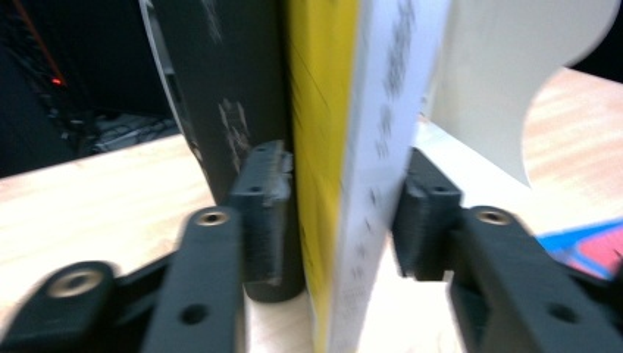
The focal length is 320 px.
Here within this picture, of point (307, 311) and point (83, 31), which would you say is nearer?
point (307, 311)

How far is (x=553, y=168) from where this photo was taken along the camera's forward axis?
0.288 metres

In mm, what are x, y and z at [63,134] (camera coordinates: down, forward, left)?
(-180, 1350, 1057)

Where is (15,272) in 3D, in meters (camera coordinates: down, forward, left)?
(0.070, 0.232, 0.217)

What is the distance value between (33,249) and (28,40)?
173.1 cm

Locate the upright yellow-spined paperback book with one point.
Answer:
(323, 147)

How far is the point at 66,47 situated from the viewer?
149.1cm

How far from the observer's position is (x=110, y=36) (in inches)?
54.06

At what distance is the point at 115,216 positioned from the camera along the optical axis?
27.5cm

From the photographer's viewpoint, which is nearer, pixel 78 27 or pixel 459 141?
pixel 459 141

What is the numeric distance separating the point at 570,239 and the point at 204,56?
0.211 m

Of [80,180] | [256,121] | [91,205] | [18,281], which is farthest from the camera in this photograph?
[80,180]

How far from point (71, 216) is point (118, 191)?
0.138 feet

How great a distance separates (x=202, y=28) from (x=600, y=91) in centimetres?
50.1

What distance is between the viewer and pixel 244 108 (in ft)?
0.381

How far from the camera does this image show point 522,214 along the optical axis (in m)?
0.247

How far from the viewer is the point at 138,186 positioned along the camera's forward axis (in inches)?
12.16

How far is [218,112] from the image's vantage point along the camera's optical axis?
0.375 ft
